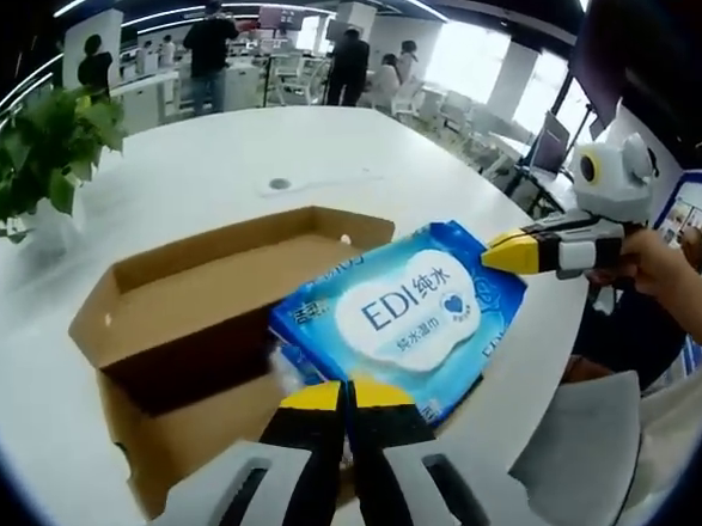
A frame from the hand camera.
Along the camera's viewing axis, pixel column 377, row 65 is 2.63 metres out.
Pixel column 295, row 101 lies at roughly 2.25 metres from the camera.
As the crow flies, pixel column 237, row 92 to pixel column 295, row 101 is 0.70 metres.
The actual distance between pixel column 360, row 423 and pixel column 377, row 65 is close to 3.76 metres.
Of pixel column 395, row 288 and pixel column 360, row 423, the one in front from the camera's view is pixel column 360, row 423.
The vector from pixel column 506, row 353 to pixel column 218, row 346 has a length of 0.37 metres.
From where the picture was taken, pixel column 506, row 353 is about 0.31 metres away.
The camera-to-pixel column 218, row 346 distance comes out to 0.18 metres.
